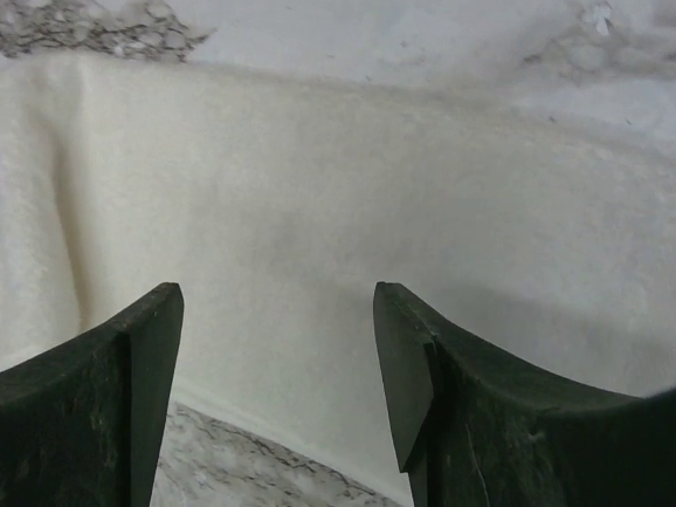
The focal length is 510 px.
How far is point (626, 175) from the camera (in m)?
0.163
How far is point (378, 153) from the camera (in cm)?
19.8
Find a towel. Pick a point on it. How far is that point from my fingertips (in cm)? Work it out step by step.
Where the fingertips would meet: at (278, 292), depth ≈ 14.9 cm
Towel: at (275, 191), depth ≈ 22.0 cm
Ahead = object depth − fingertip depth = 22.0 − 14.9 = 7.1 cm
Right of the fingertips ≈ -0.5 cm
Down from the fingertips ≈ -3.5 cm
Total distance = √(ahead² + right² + down²) = √(7.1² + (-0.5)² + (-3.5)²) = 7.9 cm
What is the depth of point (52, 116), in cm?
27.7
